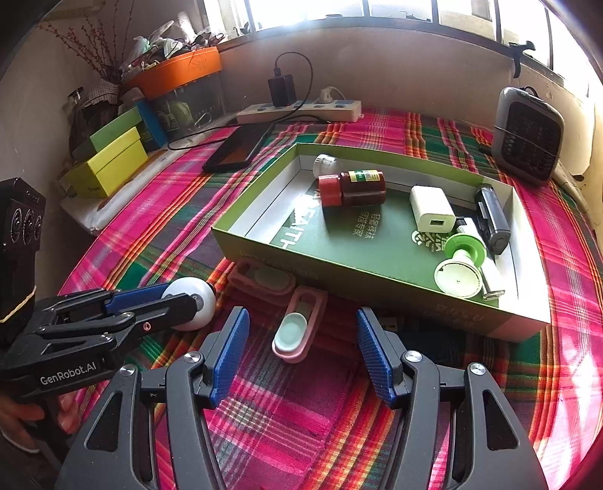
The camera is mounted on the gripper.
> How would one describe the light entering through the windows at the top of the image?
Bright and overexposed
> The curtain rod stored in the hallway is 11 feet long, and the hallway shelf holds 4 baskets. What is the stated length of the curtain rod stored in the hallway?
The curtain rod is stated to be 11 feet long.
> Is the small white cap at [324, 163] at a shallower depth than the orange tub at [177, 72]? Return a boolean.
true
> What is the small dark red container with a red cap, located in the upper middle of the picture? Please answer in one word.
Bottle
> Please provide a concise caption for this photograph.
Robot grippers facing assorted items on a plaid tablecloth
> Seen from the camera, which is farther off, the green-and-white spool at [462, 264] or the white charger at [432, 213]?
the white charger
